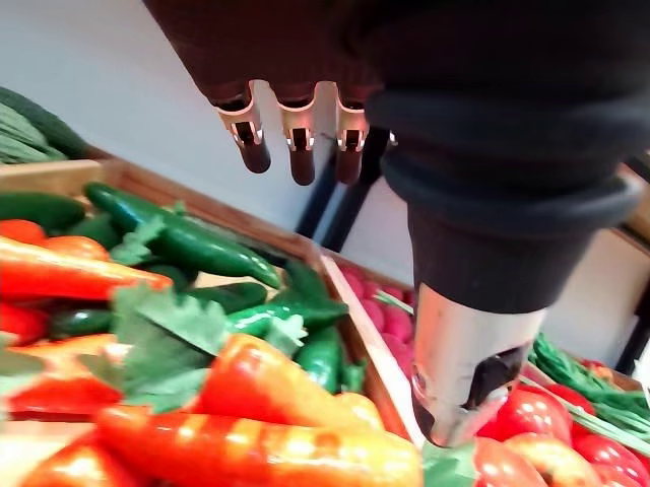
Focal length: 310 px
Who's closer to the camera, the point at 298,155 or the point at 435,378?
A) the point at 435,378
B) the point at 298,155
A

Which lies at a shorter distance from the camera: the point at 294,115 or the point at 199,21?
A) the point at 199,21
B) the point at 294,115
A

dist the point at 435,378 to the point at 199,21?
A) 7 in
B) 3 in
C) 4 in
D) 11 in
C

Depth of the point at 342,378 from the viewer?
A) 10 in
B) 18 in
A

What distance is the point at 114,165 from the camera at?
A) 12 in
B) 18 in
B

Please give distance of the point at 545,88 from the point at 114,165.
A) 22 in
B) 15 in
A

How far from the camera would you say the point at 545,88 is?
A) 4 in
B) 2 in
B

Estimate the true distance between the point at 298,155 and the point at 294,115.
A) 2 in
B) 1 in
B

